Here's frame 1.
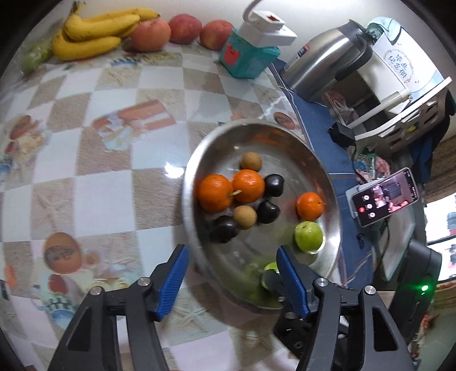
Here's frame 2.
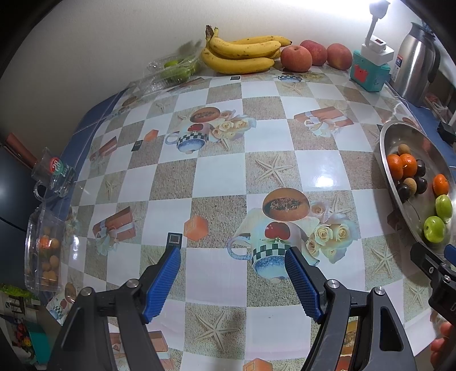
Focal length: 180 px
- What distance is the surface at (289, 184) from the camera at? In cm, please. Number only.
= 19.7
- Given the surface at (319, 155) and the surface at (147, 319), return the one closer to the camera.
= surface at (147, 319)
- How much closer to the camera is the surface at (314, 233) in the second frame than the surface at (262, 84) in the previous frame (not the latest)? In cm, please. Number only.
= 12.7
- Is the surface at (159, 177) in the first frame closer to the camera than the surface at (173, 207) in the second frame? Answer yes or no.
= Yes
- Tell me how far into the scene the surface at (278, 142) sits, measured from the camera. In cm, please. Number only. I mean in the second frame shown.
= 22.4
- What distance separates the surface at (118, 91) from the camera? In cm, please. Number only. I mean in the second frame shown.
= 44.7
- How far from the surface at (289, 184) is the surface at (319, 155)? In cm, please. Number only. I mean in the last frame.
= 6.5
